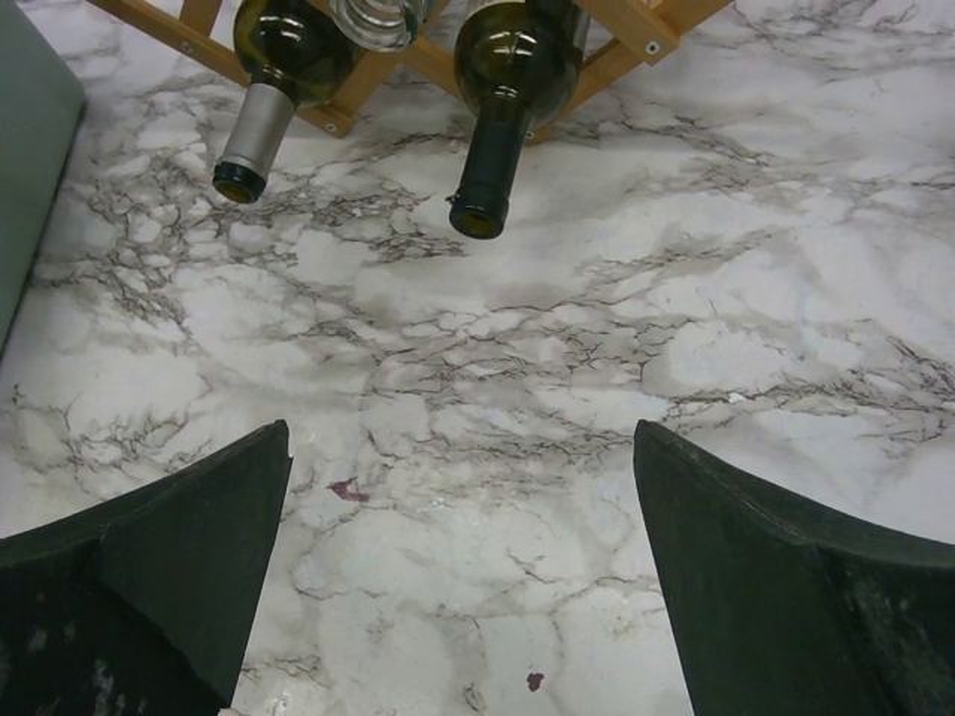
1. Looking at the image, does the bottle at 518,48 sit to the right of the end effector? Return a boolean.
true
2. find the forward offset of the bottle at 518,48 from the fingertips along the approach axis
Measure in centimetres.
25.0 centimetres
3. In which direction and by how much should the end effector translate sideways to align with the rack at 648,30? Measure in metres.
right: 0.097 metres
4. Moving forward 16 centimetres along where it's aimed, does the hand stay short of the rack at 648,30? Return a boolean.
true
